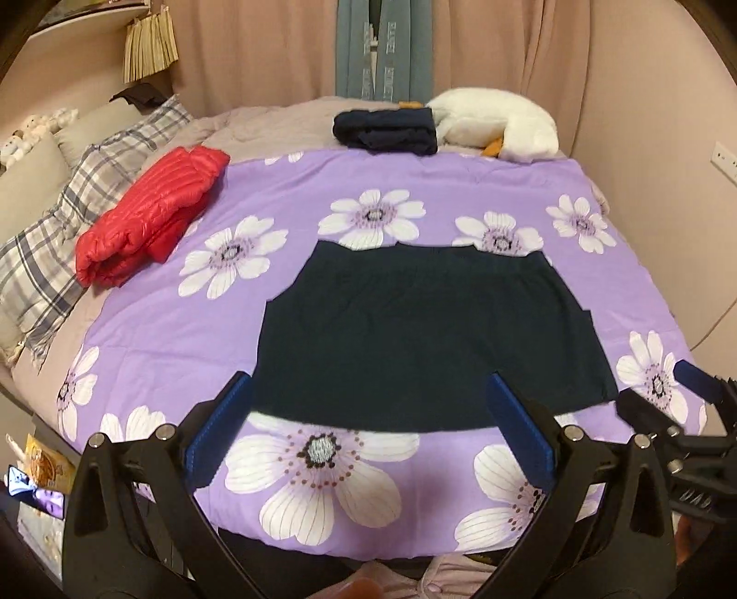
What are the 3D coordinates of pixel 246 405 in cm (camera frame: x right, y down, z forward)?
(-4.9, 4.6, 10.1)

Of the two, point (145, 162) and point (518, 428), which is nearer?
point (518, 428)

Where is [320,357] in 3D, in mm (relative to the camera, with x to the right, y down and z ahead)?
(-66, 89, 382)

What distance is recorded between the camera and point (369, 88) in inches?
45.41

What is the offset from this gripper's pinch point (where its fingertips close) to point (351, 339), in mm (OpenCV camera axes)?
(-24, 31, 271)

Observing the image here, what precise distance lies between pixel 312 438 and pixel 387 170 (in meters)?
0.68

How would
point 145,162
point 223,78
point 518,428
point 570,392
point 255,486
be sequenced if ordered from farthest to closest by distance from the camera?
point 223,78, point 145,162, point 570,392, point 255,486, point 518,428

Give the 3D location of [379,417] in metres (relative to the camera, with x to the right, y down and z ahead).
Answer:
(0.013, 0.151, 0.322)

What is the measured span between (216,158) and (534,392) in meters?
0.96

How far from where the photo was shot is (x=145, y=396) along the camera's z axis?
1.079 ft

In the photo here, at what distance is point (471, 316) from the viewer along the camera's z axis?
418mm

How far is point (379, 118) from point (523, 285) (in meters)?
0.59

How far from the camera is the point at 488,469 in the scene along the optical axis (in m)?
0.27

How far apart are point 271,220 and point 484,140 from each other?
0.70m

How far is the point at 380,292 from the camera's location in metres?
0.46

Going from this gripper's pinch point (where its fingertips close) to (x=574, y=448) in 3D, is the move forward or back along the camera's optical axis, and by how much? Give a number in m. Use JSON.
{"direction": "back", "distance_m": 0.075}

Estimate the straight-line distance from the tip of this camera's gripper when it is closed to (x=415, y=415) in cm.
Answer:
23.1

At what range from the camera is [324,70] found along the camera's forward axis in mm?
1052

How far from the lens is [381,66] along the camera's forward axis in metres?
1.06

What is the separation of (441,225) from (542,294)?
0.27 metres

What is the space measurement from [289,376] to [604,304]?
604 mm

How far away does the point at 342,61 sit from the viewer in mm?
1010

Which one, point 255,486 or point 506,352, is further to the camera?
point 506,352

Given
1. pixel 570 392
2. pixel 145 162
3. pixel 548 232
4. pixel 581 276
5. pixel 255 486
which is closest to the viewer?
pixel 255 486

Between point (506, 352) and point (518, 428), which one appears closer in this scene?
point (518, 428)

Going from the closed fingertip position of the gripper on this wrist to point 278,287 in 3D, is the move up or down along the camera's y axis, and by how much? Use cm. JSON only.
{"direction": "up", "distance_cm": 4.5}

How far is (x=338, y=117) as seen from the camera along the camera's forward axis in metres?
0.72
